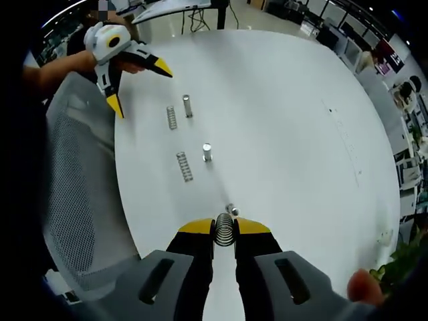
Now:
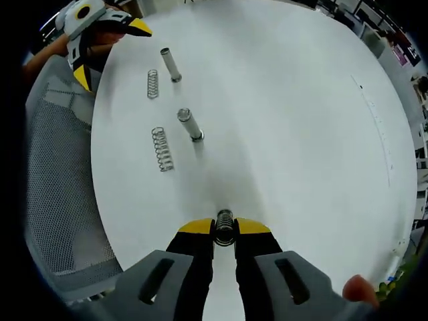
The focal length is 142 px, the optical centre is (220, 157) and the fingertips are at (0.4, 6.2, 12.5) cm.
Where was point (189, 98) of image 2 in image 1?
[201, 131]
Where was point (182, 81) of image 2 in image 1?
[193, 117]
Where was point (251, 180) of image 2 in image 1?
[248, 192]
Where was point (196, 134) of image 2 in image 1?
[209, 156]
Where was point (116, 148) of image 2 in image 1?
[144, 165]
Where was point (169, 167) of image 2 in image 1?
[190, 178]
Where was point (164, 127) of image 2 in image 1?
[184, 152]
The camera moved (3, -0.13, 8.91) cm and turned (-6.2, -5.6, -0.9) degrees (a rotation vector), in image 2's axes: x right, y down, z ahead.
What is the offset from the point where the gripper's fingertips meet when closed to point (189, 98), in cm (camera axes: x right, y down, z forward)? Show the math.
Match in image 1: (201, 131)
Lens distortion: too large to triangulate
Depth by eye ≈ 17.1 cm
Right of the camera ≈ -4.0 cm
Down from the camera ≈ -7.7 cm
From the fingertips = (right, down, depth) − fingertips = (-4.0, -7.7, 17.1) − (0.4, 6.2, 12.5) = (-4.4, -13.9, 4.6) cm
Between the fingers? no
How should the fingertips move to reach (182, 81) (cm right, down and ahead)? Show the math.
Match in image 1: (193, 117)
Lens distortion: too large to triangulate
Depth by eye ≈ 17.7 cm
Right of the camera ≈ -5.4 cm
Down from the camera ≈ -11.0 cm
From the fingertips = (right, down, depth) − fingertips = (-5.4, -11.0, 17.7) − (0.4, 6.2, 12.5) = (-5.8, -17.2, 5.2) cm
Between the fingers? no
